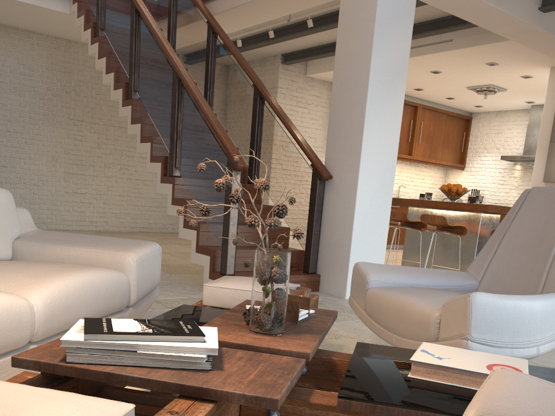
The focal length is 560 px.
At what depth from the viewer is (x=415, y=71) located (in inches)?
351

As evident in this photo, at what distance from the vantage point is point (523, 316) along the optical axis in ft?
7.30

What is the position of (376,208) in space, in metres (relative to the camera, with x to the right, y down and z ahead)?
(0.87, 0.01, 4.98)

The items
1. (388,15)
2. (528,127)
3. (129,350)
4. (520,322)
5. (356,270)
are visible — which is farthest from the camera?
(528,127)

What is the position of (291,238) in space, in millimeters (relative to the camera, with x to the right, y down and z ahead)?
(249, 542, 9959)

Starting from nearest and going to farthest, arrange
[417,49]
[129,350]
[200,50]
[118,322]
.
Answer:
[129,350] < [118,322] < [200,50] < [417,49]

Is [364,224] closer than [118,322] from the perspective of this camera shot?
No

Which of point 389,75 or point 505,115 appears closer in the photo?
point 389,75

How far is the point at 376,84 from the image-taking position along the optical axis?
484cm

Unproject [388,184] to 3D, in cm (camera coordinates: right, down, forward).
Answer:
(97, -20, 504)

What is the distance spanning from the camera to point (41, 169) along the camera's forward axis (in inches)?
350

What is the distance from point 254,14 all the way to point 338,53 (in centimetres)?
226

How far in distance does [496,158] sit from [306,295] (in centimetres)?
1030

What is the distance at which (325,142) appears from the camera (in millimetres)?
10264

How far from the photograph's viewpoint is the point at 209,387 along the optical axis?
49.9 inches

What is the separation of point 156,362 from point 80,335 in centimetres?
22

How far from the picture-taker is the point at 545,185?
782cm

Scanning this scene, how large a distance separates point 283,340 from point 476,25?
6.05 metres

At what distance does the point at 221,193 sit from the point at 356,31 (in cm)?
173

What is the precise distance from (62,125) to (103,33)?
260 centimetres

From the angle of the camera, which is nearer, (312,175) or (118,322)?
(118,322)

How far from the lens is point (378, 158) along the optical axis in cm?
493

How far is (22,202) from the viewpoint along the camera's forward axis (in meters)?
8.72
